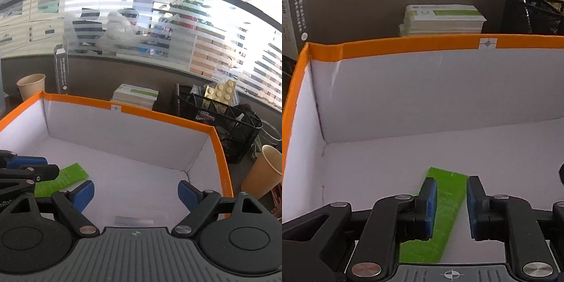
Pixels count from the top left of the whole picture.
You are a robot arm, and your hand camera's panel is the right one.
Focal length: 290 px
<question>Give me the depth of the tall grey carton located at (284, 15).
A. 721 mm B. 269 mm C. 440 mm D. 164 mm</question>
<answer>B.</answer>
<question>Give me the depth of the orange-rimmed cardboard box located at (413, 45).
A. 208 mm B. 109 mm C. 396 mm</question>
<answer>A.</answer>
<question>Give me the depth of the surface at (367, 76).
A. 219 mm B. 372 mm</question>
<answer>A.</answer>
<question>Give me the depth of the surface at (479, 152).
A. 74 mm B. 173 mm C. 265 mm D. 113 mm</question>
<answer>C.</answer>
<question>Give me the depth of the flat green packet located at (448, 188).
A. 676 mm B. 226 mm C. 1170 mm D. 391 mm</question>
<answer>B.</answer>
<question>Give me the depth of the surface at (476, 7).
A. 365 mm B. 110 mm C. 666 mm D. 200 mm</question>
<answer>A.</answer>
